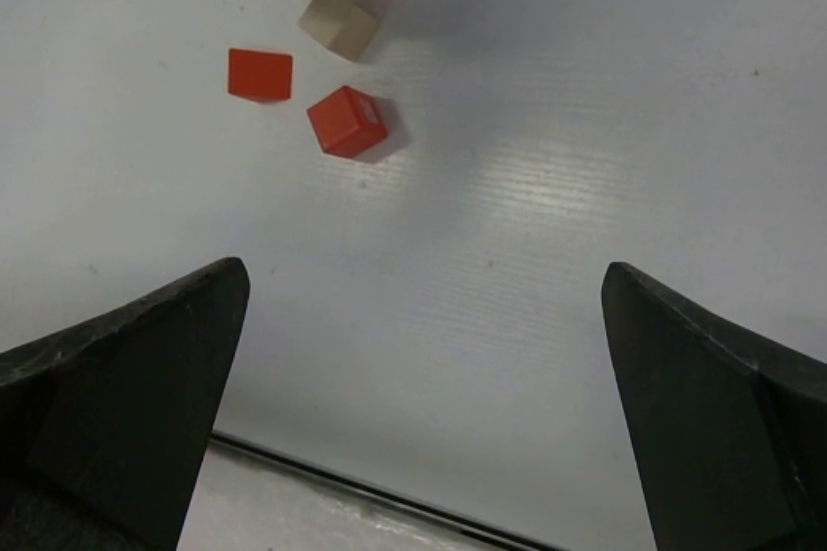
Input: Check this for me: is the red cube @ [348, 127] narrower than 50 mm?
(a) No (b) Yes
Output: b
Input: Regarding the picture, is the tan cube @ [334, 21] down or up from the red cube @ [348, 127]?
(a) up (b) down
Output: a
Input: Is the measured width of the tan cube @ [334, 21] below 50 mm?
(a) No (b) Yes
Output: b
